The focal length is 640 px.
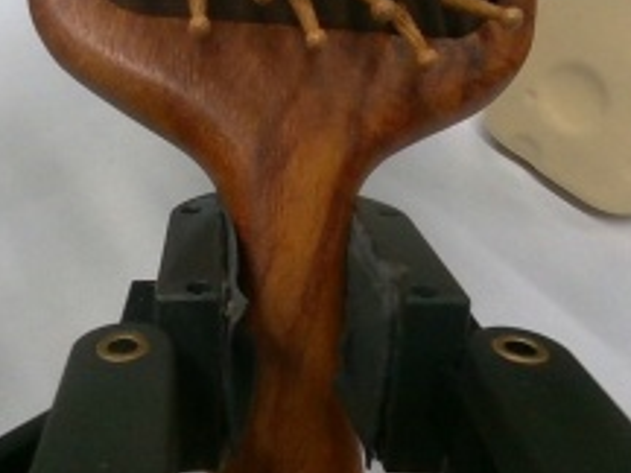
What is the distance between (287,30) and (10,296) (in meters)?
0.18

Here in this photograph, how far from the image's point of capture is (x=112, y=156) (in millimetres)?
272

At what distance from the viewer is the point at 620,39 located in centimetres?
22.3

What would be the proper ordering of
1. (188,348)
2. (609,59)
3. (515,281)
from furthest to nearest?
(515,281) > (609,59) > (188,348)

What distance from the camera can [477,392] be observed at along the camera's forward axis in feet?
0.23

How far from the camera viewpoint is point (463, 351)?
73 millimetres

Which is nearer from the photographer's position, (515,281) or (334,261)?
(334,261)

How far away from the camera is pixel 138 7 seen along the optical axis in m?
0.08

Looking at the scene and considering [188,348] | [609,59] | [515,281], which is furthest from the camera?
[515,281]

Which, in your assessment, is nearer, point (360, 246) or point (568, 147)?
point (360, 246)

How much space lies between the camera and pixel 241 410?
0.08 metres

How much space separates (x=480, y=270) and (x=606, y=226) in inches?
2.32

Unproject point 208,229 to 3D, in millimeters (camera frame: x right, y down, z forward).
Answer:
(-14, -1, 84)

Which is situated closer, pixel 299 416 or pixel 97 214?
pixel 299 416

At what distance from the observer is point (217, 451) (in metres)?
0.07

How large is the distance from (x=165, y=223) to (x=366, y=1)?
18.3cm

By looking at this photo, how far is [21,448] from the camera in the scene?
62 mm

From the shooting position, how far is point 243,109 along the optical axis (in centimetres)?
8.3

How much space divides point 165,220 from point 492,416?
204mm

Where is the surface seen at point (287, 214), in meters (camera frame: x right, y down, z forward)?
(-0.004, -0.003, 0.084)

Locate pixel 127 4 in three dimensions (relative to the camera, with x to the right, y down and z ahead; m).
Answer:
(-0.025, -0.030, 0.079)

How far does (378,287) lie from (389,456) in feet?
0.06
